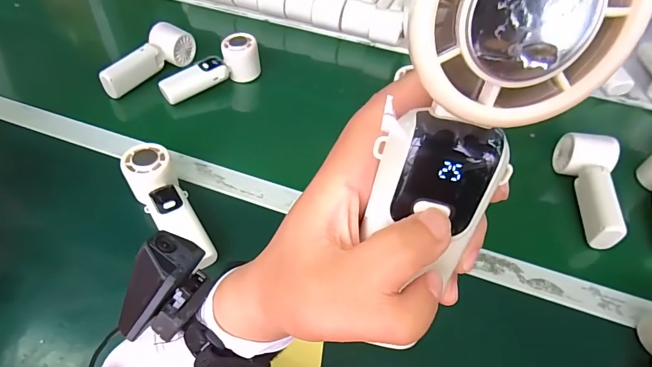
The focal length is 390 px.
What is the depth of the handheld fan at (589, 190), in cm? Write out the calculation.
Edge pixels: (584, 133), (593, 248)
True size ≈ 14.6 cm
Size in the image = sqrt((593 - 584)^2 + (248 - 133)^2) = 115 px
Distance from the camera = focal length * true size / size in the image = 390 * 14.6 / 115 = 49.5 cm
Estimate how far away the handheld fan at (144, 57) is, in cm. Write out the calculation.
Edge pixels: (99, 79), (191, 34)
True size ≈ 16.4 cm
Size in the image = sqrt((191 - 99)^2 + (79 - 34)^2) = 102 px
Distance from the camera = focal length * true size / size in the image = 390 * 16.4 / 102 = 62.7 cm
